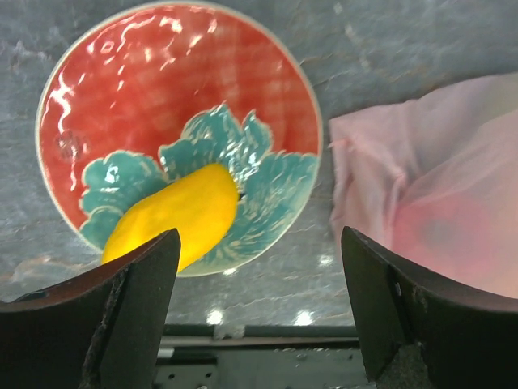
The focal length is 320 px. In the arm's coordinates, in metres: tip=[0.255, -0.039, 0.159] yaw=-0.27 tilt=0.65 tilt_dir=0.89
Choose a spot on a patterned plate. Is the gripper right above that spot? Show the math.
Patterned plate: pixel (171, 88)
Going straight down, the gripper lands at: (222, 182)
Gap right in the image ≈ -0.032 m
Gap up in the image ≈ 0.070 m
Image right, in the arm's axes = (cos(yaw), sin(yaw)) = (cos(-0.27), sin(-0.27)) = (0.964, -0.267)
Image up, in the arm's axes = (-sin(yaw), cos(yaw)) = (0.267, 0.964)
Move = gap right × image right + gap up × image up = -0.032 × (0.964, -0.267) + 0.070 × (0.267, 0.964) = (-0.012, 0.076) m
Target = tip + move = (0.255, -0.039) + (-0.012, 0.076) = (0.243, 0.037) m
Distance to move = √((-0.012)² + 0.076²) = 0.077 m
Lined up (within 0.02 m)? 0.077 ≥ 0.02, so no
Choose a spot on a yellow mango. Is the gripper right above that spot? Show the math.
Yellow mango: pixel (197, 206)
Going straight down, the gripper lands at: (222, 182)
Gap right in the image ≈ -0.021 m
Gap up in the image ≈ -0.013 m
Image right, in the arm's axes = (cos(yaw), sin(yaw)) = (cos(-0.27), sin(-0.27)) = (0.964, -0.267)
Image up, in the arm's axes = (-sin(yaw), cos(yaw)) = (0.267, 0.964)
Move = gap right × image right + gap up × image up = -0.021 × (0.964, -0.267) + (-0.013) × (0.267, 0.964) = (-0.024, -0.007) m
Target = tip + move = (0.255, -0.039) + (-0.024, -0.007) = (0.231, -0.046) m
Distance to move = √((-0.024)² + (-0.007)²) = 0.025 m
Lined up (within 0.02 m)? 0.025 ≥ 0.02, so no
